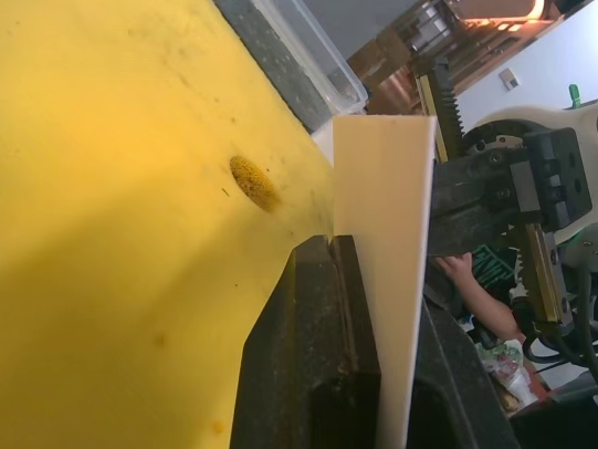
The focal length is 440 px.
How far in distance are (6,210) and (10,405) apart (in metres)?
0.06

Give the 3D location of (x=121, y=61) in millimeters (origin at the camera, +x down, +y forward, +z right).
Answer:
(-82, 218, -89)

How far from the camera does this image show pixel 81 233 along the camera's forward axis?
0.487 ft

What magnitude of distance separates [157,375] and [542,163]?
0.487 ft

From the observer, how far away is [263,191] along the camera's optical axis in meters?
0.26

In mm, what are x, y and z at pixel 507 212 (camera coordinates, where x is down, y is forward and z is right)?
(-4, 149, 72)

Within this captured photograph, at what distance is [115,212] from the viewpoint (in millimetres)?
165

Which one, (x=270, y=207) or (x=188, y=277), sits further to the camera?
(x=270, y=207)

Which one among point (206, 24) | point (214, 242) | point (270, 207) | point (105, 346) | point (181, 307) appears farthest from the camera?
point (206, 24)

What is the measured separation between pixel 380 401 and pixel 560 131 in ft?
0.44

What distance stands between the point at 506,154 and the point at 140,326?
13.8 cm

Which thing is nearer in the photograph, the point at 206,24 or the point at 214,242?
the point at 214,242

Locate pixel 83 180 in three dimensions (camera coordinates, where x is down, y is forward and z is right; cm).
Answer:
(-1.6, 16.0, -7.9)

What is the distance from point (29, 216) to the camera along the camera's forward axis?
13.7 centimetres

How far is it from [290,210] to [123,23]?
0.467 feet

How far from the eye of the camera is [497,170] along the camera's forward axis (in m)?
0.15

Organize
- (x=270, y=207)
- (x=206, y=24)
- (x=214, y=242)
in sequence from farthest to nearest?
1. (x=206, y=24)
2. (x=270, y=207)
3. (x=214, y=242)

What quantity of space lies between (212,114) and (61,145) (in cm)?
11.6

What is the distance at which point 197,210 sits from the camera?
204mm

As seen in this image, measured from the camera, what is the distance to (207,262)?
0.19 m

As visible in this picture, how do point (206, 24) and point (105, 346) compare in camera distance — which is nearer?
point (105, 346)

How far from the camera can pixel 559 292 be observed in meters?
0.16

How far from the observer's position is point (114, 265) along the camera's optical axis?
15.2 cm
